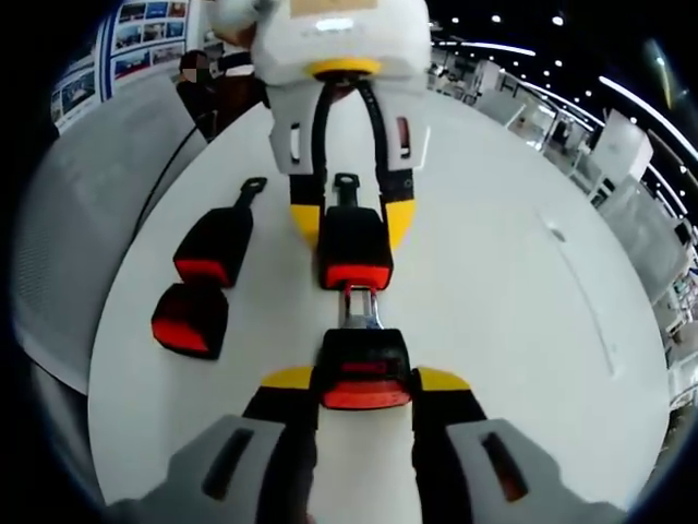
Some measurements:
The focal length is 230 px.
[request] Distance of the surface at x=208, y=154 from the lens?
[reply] 29.4 cm
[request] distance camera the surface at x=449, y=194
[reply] 28.3 cm
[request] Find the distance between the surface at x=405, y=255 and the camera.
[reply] 20.2 cm
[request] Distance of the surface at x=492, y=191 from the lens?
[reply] 32.1 cm
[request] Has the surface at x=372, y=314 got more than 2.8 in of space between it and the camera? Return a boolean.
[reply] true
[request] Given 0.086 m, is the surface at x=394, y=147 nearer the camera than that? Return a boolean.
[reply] false
